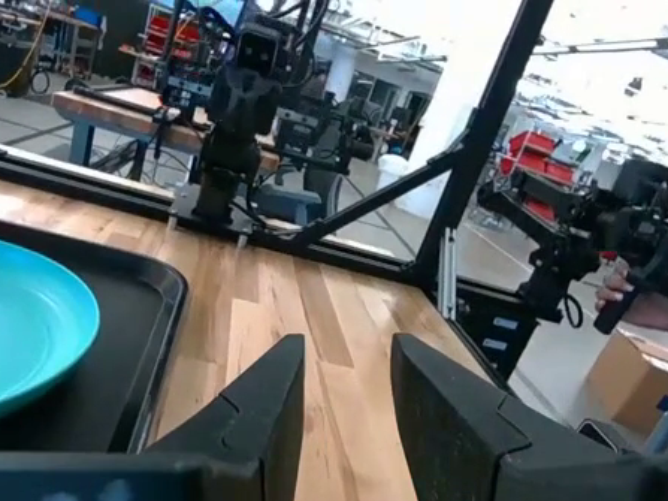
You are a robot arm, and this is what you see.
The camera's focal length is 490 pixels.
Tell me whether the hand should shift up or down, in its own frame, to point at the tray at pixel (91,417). It's down.
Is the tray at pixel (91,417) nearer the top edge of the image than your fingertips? No.
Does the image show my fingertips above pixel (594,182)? No.
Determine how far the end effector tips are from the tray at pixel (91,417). The gap is 0.277 m.
